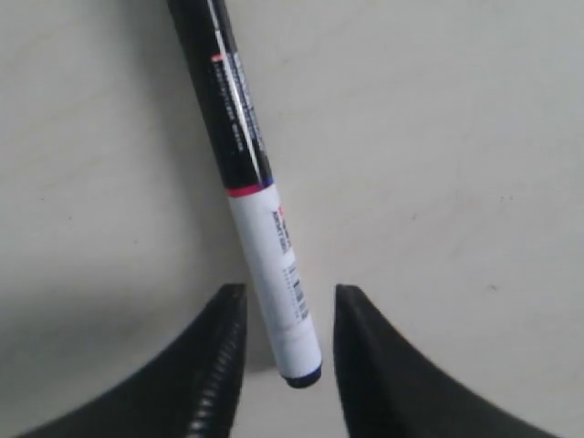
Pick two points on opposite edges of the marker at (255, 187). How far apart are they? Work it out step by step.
Physical span ≈ 1.3 cm
Opposite edges: (228, 196), (273, 182)
Span in pixels = √((273 - 228)² + (196 - 182)²) = 47 px
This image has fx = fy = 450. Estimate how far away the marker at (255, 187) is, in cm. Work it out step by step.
Depth = focal length × physical span / span in pixels = 450 × 1.3 / 47 = 12.4 cm
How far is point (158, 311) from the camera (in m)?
0.147
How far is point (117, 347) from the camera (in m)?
0.150
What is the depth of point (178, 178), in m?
0.136
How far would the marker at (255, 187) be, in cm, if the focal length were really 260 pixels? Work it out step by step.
Depth = focal length × physical span / span in pixels = 260 × 1.3 / 47 = 7.2 cm
